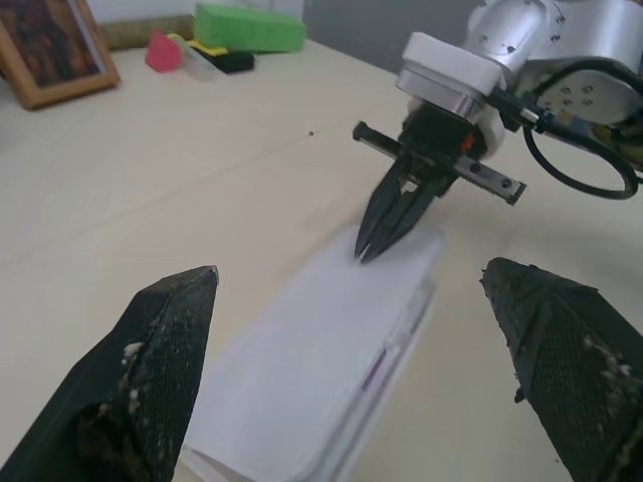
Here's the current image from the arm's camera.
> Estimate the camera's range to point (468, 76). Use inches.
I'd estimate 8.8 inches.
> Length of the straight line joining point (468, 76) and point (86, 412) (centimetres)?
~23.5 centimetres
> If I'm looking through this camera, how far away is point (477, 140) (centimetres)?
27.3 centimetres or so.
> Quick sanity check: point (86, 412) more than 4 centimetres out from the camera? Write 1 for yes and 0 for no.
1
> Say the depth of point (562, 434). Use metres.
I'd estimate 0.071 metres.
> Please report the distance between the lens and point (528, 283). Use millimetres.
That's 83 millimetres.
